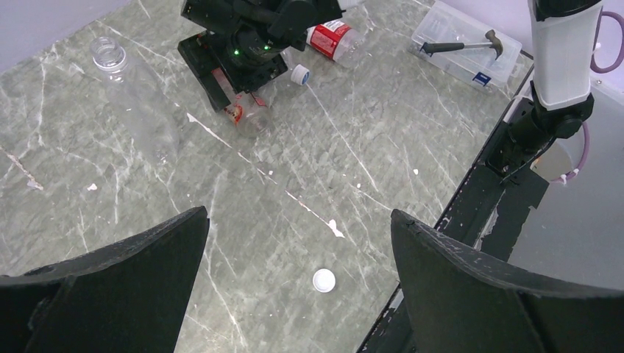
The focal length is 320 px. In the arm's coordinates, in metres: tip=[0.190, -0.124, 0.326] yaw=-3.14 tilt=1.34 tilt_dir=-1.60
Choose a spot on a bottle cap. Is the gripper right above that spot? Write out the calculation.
Bottle cap: pixel (324, 279)
Spot straight below the gripper: (279, 291)
Offset right in the picture ≈ 0.059 m
Offset up in the picture ≈ 0.015 m
Picture right, in the arm's axes = (cos(yaw), sin(yaw)) = (cos(-3.14), sin(-3.14)) = (-1.000, -0.002)
Picture up, in the arm's axes = (-sin(yaw), cos(yaw)) = (0.002, -1.000)
Move = offset right × picture right + offset up × picture up = 0.059 × (-1.000, -0.002) + 0.015 × (0.002, -1.000) = (-0.059, -0.015) m
Goal = tip + move = (0.190, -0.124) + (-0.059, -0.015) = (0.131, -0.139) m
Length of the move = √((-0.059)² + (-0.015)²) = 0.061 m
Lined up (within 0.02 m)? 0.061 ≥ 0.02, so no
